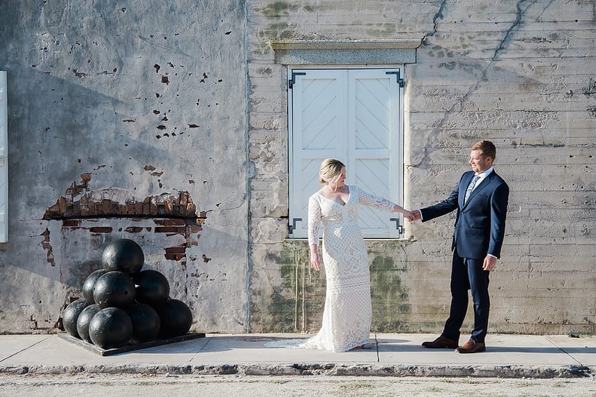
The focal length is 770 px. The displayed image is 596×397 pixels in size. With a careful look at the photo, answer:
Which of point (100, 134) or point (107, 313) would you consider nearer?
point (107, 313)

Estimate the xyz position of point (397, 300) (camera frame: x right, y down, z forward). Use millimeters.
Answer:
(1049, 1074, 8055)

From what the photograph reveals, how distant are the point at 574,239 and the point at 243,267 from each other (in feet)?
11.4

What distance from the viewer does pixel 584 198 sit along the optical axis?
794cm

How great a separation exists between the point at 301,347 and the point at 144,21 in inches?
151

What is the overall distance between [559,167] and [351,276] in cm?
261

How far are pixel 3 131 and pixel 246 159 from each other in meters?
2.56

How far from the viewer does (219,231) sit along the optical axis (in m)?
8.18

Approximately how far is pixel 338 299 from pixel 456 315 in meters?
1.13

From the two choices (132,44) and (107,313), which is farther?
(132,44)

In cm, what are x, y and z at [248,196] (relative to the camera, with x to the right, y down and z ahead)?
(-53, -2, 816)

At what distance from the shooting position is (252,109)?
26.7 ft

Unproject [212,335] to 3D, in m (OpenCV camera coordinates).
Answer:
(-0.90, 1.44, 8.06)

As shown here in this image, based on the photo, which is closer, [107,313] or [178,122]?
[107,313]

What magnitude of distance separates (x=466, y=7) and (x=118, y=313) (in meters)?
4.67

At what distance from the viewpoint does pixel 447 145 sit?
8021 mm

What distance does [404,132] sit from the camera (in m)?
8.11

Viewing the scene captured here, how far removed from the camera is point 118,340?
694 cm

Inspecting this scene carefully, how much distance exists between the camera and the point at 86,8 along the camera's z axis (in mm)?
8219

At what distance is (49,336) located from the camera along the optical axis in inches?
316

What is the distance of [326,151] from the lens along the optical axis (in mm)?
8132
